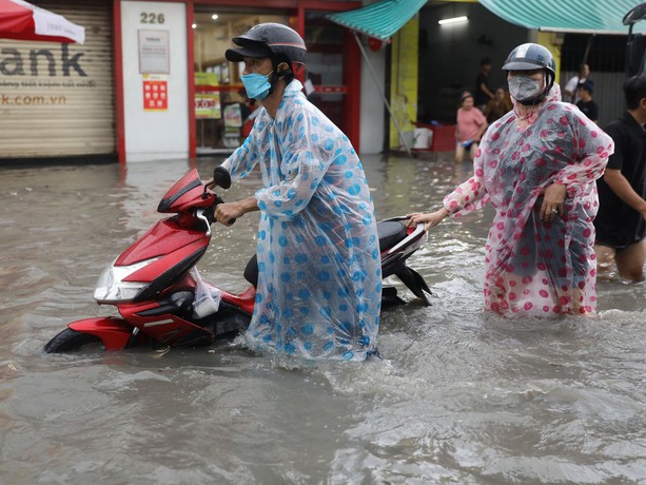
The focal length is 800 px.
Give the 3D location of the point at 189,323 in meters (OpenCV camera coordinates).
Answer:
(-0.65, 0.39, 3.88)

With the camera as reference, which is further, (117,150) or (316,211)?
(117,150)

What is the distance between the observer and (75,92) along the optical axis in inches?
593

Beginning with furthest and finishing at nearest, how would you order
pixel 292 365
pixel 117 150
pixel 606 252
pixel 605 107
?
pixel 605 107 > pixel 117 150 > pixel 606 252 > pixel 292 365

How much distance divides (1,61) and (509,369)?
13.0 meters

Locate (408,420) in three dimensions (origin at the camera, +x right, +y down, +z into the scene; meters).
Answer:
(0.34, 0.72, 3.24)

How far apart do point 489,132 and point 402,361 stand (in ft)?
4.87

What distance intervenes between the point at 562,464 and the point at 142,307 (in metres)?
1.94

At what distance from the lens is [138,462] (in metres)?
2.86

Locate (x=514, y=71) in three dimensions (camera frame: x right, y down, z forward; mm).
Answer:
(1017, -909, 4273)

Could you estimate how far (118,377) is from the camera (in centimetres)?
365

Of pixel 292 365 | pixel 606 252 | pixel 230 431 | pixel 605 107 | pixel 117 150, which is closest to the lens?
pixel 230 431

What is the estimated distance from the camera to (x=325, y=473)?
281 cm

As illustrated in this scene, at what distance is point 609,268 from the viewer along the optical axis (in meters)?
5.97

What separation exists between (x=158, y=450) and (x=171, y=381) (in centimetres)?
70

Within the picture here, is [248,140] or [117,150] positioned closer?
[248,140]

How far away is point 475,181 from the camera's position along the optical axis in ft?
15.4

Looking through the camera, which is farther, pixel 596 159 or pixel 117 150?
pixel 117 150

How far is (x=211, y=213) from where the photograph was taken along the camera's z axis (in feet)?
12.5

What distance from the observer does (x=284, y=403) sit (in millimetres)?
3425

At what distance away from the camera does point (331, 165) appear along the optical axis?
365 centimetres

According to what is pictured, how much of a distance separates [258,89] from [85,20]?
1251 cm

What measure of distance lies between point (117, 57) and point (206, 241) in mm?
11920
